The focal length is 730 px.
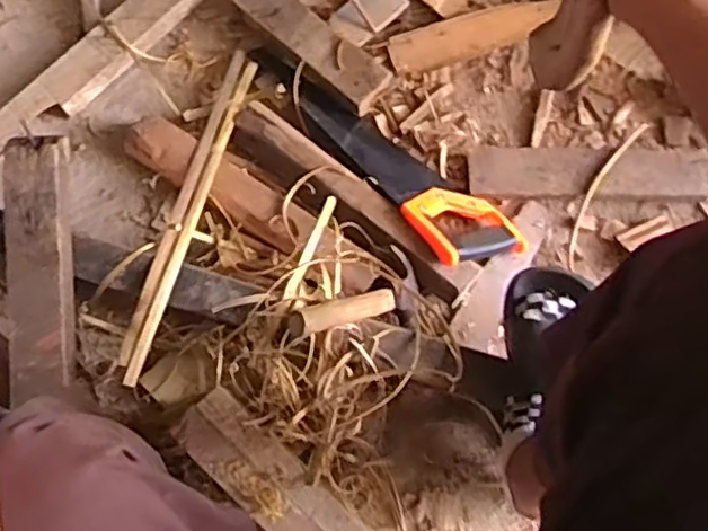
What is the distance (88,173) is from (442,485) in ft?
1.97

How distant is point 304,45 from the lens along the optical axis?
0.95 metres

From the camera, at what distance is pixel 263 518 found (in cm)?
78.9

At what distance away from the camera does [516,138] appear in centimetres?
101.2

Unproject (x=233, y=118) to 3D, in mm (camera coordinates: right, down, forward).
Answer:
(-159, -194, 952)

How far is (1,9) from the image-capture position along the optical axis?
3.299 ft

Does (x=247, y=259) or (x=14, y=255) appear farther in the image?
(x=247, y=259)

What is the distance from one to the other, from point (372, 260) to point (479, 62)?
13.62 inches

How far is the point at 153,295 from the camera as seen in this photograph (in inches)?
33.66

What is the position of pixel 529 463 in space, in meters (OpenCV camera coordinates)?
(0.172, 0.195, 0.726)

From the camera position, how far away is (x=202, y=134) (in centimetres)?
95.3

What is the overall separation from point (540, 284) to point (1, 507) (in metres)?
0.63

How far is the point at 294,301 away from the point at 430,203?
8.69 inches

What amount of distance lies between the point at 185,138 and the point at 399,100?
0.29 metres

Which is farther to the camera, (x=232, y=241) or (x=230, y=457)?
(x=232, y=241)

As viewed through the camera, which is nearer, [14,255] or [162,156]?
[14,255]

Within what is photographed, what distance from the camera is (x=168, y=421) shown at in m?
0.86

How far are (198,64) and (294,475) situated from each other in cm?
57.2

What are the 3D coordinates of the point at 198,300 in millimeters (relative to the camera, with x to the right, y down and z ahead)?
(-185, 42, 859)

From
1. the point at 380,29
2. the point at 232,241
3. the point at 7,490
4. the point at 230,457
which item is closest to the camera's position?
the point at 7,490

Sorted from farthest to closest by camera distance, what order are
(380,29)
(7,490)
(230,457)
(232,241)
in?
(380,29) → (232,241) → (230,457) → (7,490)

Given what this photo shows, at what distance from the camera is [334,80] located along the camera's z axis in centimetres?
95.2

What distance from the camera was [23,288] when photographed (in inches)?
32.15
